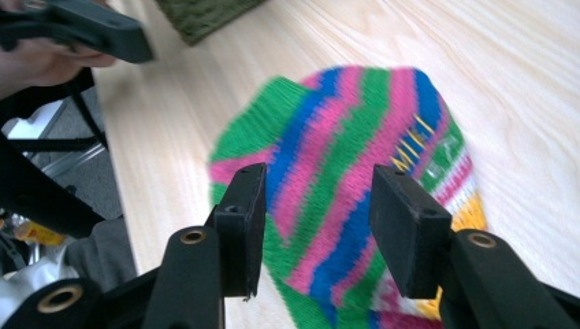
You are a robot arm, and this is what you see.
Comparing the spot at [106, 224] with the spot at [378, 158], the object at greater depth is the spot at [106, 224].
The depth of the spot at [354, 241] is 0.16 metres.
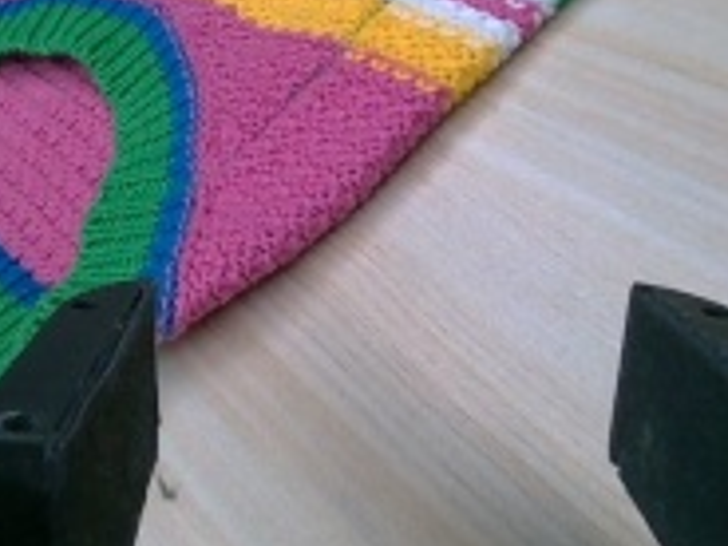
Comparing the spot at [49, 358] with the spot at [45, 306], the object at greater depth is the spot at [45, 306].
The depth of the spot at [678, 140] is 0.15 metres.
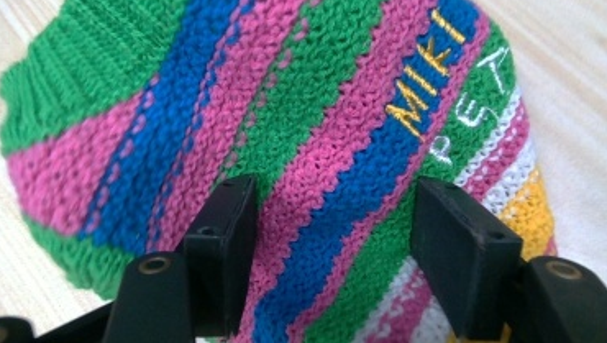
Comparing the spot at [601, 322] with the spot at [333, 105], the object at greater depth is the spot at [333, 105].
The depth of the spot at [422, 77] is 0.10 metres.
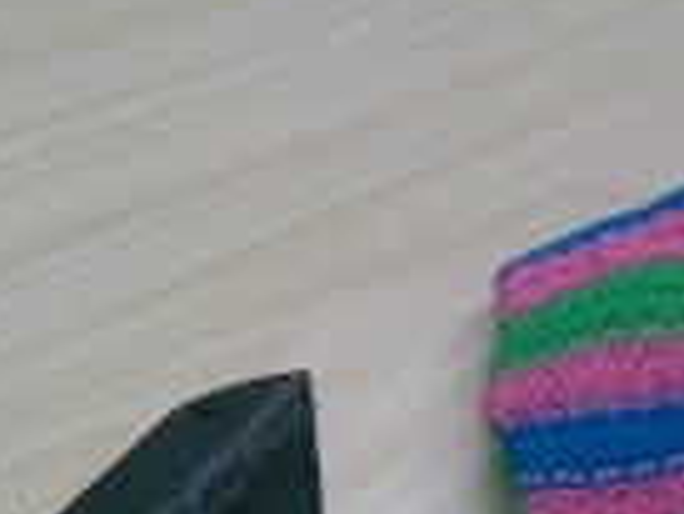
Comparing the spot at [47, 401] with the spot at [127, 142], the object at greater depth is the spot at [127, 142].
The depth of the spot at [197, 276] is 0.26 metres.
